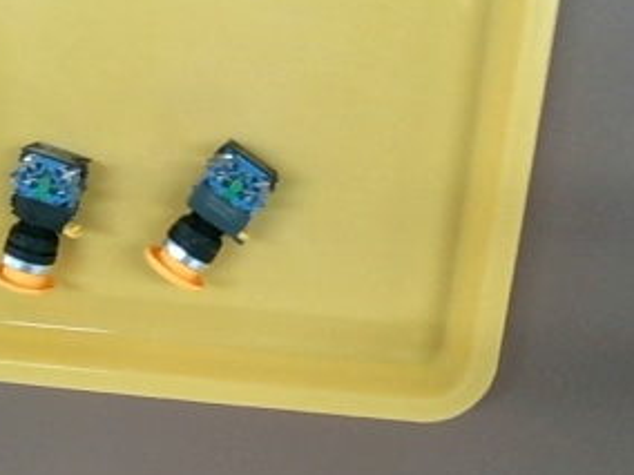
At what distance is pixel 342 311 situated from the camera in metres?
0.494

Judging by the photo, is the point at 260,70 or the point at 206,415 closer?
the point at 260,70

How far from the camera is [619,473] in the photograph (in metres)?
0.524

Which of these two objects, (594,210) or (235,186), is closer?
(235,186)

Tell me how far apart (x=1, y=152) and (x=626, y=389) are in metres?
0.377

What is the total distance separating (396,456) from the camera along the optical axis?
1.701 ft

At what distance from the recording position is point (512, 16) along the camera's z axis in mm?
437

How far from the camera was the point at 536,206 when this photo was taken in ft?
1.574

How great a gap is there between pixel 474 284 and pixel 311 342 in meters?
0.097

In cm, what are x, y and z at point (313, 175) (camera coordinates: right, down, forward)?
(-0.3, -3.4, 47.3)

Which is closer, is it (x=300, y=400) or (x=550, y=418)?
(x=300, y=400)

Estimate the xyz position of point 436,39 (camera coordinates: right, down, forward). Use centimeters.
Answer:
(6.0, -10.2, 45.5)

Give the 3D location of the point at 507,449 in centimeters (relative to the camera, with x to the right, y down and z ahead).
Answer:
(11.0, 12.4, 51.8)

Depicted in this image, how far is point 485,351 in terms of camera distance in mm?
476

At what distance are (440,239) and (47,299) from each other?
226 mm

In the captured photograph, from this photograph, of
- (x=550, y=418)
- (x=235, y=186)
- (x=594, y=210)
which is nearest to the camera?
(x=235, y=186)

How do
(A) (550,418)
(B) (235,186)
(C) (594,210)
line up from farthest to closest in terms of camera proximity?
(A) (550,418) → (C) (594,210) → (B) (235,186)

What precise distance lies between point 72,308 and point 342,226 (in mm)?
163

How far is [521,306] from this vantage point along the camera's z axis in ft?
1.623

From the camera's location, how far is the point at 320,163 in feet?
1.546

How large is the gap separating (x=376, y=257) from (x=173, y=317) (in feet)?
0.396

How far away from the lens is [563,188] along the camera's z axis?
0.478 m
